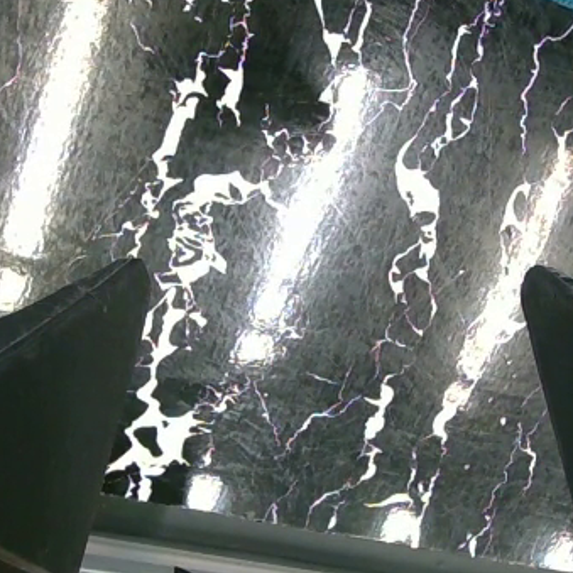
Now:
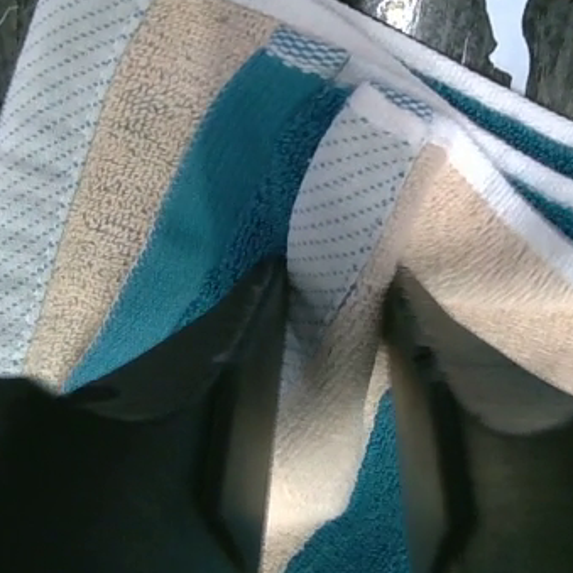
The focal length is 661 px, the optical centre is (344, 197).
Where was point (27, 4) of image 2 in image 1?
out of view
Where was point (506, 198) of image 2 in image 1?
out of view
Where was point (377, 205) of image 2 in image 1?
out of view
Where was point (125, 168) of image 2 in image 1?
out of view
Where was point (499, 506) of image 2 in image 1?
on the gripper
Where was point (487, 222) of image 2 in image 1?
out of view
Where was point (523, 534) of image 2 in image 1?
on the gripper
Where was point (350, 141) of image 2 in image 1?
out of view
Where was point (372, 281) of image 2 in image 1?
out of view
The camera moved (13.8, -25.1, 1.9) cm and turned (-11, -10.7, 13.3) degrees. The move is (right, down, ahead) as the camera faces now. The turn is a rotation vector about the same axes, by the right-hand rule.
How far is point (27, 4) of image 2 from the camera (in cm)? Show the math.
Same point in image 1: out of view, so can't triangulate
Estimated depth ≈ 13.1 cm
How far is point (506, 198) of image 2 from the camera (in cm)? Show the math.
Same point in image 1: out of view, so can't triangulate
Estimated depth ≈ 14.4 cm
